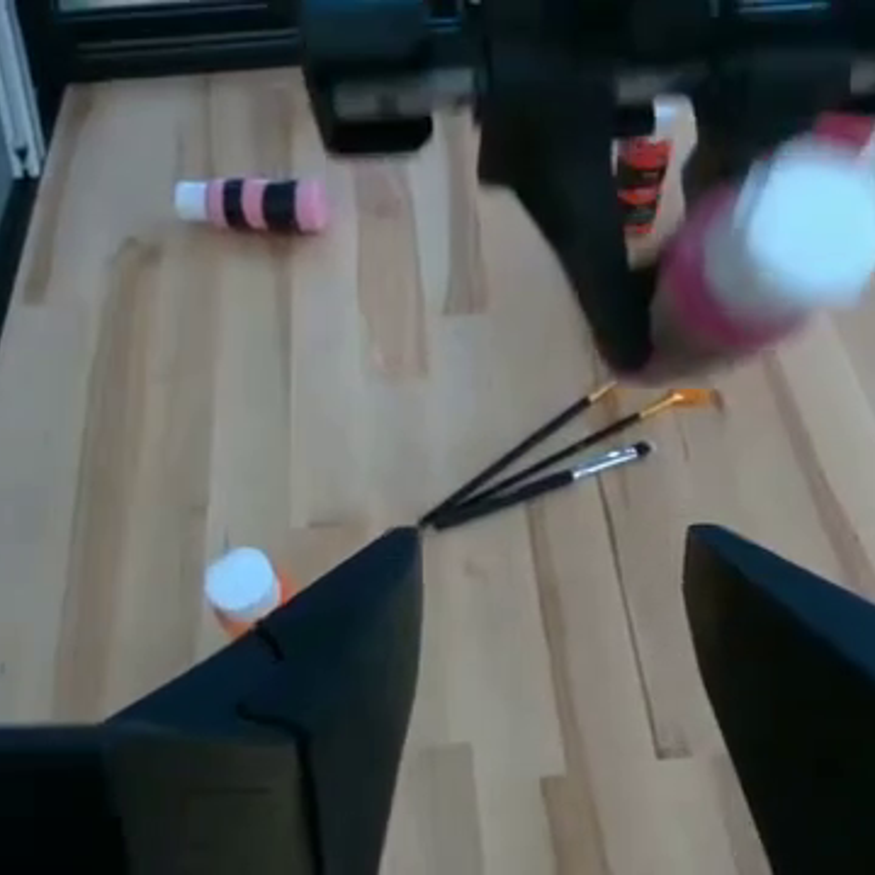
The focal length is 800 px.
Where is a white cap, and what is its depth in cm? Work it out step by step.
Pixel: (239, 579)
Opposite edges: (210, 603), (273, 571)
Apparent size = √((273 - 210)² + (603 - 571)²) = 71 px
Actual size ≈ 2.7 cm
Depth = focal length × actual size / apparent size = 800 × 2.7 / 71 = 30.4 cm
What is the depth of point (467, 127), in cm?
62.0
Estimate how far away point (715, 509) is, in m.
0.45
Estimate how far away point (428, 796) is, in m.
0.37
